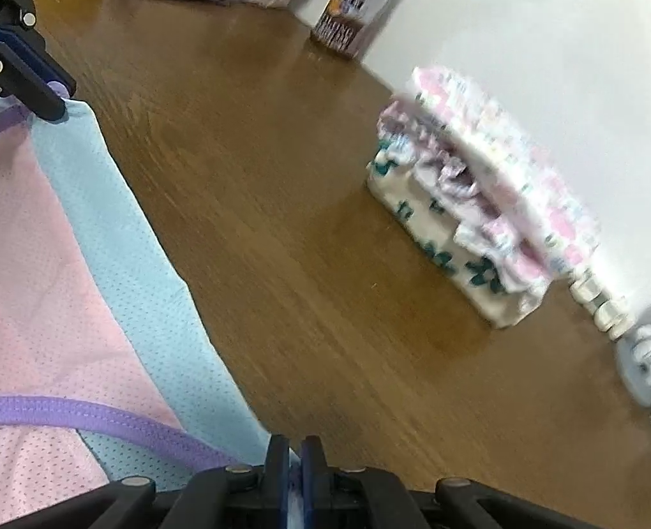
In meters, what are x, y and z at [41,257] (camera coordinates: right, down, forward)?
(-0.134, -0.007, 0.198)

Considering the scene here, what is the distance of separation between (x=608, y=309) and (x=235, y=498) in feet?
1.620

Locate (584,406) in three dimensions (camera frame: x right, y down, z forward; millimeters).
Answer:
(222, 112, 348)

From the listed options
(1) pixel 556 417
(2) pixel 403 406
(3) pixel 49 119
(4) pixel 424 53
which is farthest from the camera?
(4) pixel 424 53

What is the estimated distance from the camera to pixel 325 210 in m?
0.330

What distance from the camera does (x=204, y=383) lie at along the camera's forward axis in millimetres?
200

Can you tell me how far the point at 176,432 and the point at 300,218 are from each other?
0.562ft

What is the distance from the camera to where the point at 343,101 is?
1.540 feet

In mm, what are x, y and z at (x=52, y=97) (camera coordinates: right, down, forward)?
(-129, -86, 195)

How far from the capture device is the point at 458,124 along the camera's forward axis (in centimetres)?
29.7

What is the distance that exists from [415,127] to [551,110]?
10.14 inches

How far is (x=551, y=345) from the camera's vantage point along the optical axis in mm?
375

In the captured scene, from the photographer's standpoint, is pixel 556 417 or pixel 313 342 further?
pixel 556 417

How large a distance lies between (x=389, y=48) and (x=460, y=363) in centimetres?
43.2

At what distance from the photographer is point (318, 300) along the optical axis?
0.273 metres

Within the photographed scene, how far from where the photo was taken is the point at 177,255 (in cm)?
24.4

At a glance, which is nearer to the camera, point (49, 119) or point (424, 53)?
point (49, 119)

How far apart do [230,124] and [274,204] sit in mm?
85

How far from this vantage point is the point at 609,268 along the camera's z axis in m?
0.482

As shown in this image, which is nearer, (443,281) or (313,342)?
(313,342)

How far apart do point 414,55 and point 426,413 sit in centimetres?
45.7

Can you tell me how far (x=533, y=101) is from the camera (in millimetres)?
484

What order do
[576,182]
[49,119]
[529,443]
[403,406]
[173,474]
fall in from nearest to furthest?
[173,474] < [49,119] < [403,406] < [529,443] < [576,182]
